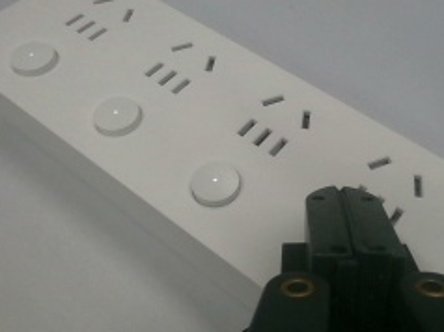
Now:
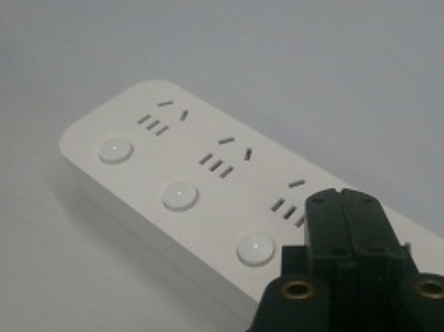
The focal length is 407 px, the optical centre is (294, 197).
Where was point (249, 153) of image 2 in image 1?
[211, 63]
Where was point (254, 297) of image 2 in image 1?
[214, 249]
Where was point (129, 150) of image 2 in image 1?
[52, 58]
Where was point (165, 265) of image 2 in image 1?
[108, 208]
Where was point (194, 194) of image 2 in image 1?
[136, 114]
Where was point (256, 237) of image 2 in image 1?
[216, 169]
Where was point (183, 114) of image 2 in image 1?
[127, 14]
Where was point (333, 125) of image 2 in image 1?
[323, 38]
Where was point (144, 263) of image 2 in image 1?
[82, 206]
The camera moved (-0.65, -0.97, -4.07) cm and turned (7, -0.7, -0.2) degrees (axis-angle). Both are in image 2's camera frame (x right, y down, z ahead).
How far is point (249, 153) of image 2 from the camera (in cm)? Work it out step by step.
Match in image 1: (211, 63)
Lens distortion: small
Without the rotation = (211, 63) rotated by (-7, 0.7, 0.2) degrees = (219, 116)
Shift in y = 116 - 153 = -37 px
Pixels from centre = 116 - 197 = -81 px
Depth = (focal length × move down - pixels from centre × move ahead) / shift = (407 × (-0.97) - (-81) × (-4.07)) / (-37) = (-394.79 - 329.67) / (-37) = -724.46 / (-37) = 19.6 cm
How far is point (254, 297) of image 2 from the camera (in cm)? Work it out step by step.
Match in image 1: (214, 249)
Lens distortion: small
Without the rotation = (214, 249) rotated by (-7, 0.7, 0.2) degrees = (217, 300)
Shift in x = 217 - 254 = -37 px
Pixels from centre = 217 - 294 = -77 px
Depth = (focal length × move right - pixels from centre × move ahead) / shift = (407 × (-0.65) - (-77) × (-4.07)) / (-37) = (-264.55 - 313.39) / (-37) = -577.94 / (-37) = 15.6 cm
